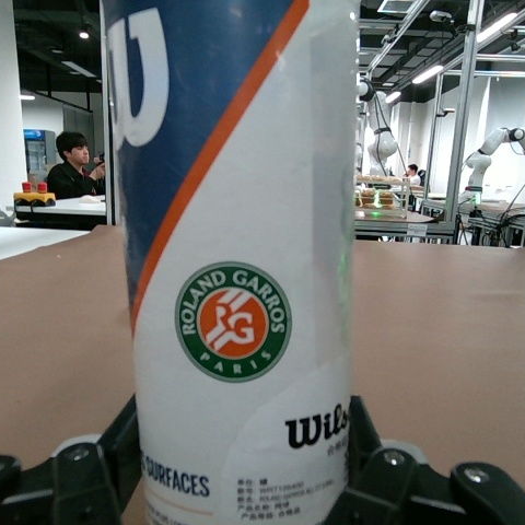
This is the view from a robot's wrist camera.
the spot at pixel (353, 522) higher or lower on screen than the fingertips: lower
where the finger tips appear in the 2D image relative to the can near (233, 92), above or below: below
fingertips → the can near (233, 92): 5 inches
